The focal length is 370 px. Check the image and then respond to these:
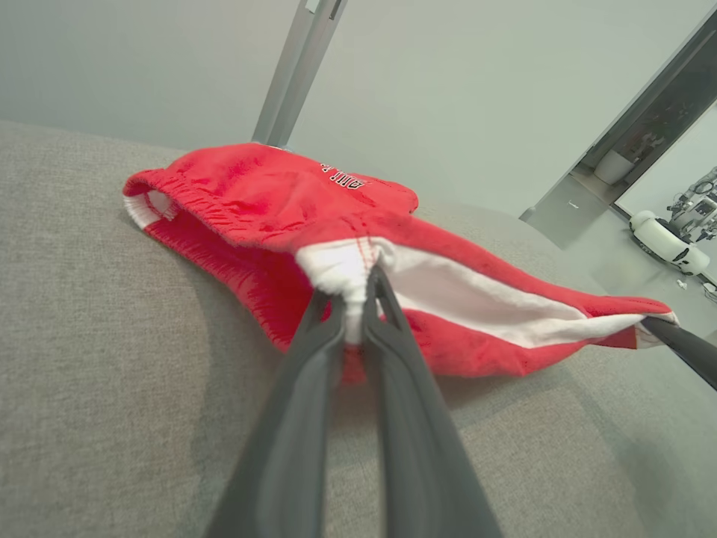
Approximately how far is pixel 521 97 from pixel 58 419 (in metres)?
1.035

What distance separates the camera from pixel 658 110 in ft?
13.443

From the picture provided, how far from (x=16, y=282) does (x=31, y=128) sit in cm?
14.8

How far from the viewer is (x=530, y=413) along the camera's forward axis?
0.848 ft

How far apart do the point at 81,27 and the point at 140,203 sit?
0.406m

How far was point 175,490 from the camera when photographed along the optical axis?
12.9 cm

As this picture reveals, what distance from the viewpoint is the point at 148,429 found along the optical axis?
13.7cm

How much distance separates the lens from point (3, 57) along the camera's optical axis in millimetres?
403

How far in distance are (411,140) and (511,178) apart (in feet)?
1.514

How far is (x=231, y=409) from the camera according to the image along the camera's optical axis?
158 mm

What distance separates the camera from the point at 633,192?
13.247 feet

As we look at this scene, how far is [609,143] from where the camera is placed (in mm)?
4462

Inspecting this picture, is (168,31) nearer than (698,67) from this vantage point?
Yes

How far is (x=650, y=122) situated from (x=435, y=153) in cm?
469.7

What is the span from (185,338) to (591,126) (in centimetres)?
132.3

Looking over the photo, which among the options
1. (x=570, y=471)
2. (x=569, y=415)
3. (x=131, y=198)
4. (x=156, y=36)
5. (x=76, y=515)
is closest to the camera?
(x=76, y=515)

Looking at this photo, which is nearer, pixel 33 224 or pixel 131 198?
pixel 33 224

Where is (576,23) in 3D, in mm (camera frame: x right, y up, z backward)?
(482, 541, -790)

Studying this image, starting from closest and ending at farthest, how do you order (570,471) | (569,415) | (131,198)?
(131,198), (570,471), (569,415)

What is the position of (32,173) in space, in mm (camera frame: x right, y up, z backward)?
(-191, 56, -198)

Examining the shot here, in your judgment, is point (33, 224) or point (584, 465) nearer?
point (33, 224)

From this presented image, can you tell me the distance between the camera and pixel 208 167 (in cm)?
20.2

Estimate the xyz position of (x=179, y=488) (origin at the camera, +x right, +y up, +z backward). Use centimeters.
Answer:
(-6.5, -7.9, -12.9)
